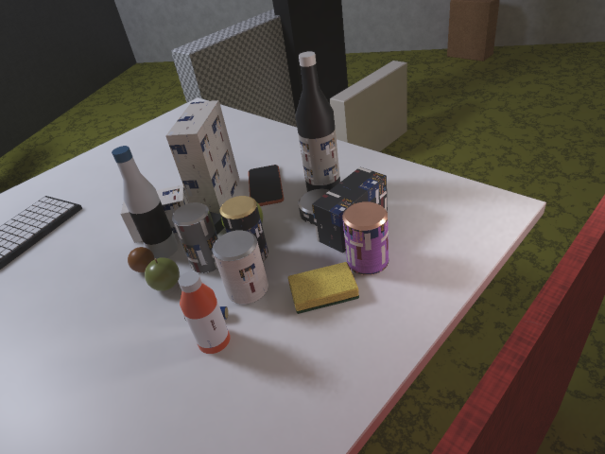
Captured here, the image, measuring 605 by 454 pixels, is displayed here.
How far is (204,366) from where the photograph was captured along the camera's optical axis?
694 millimetres

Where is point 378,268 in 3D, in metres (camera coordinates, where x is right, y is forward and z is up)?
(0.131, 0.784, -0.071)

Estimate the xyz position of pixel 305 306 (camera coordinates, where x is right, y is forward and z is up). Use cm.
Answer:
(0.5, 74.1, -13.0)

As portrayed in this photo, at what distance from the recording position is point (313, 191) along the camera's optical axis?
95.7cm

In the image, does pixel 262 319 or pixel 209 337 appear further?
pixel 262 319

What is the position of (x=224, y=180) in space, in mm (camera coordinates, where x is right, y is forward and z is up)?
(-171, 1001, 103)

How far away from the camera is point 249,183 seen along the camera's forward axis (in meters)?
1.068

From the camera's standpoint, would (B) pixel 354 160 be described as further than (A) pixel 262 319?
Yes

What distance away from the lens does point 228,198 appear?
102.2 centimetres

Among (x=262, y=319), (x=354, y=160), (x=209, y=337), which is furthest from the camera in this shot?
(x=354, y=160)

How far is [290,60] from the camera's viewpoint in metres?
2.116

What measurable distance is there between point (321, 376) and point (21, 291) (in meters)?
0.628

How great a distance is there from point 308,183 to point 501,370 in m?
0.645

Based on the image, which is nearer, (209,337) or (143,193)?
(209,337)

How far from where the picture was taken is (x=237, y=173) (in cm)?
108.7

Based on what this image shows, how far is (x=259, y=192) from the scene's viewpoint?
103.2cm

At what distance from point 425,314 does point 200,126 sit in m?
0.541

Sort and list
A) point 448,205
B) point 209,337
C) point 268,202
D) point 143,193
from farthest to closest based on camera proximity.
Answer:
point 268,202, point 448,205, point 143,193, point 209,337

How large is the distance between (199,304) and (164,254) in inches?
11.34

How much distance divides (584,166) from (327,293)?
1765mm

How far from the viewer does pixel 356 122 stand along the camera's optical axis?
208.4 centimetres

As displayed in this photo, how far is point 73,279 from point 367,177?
1.991ft

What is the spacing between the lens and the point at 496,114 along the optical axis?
2459mm
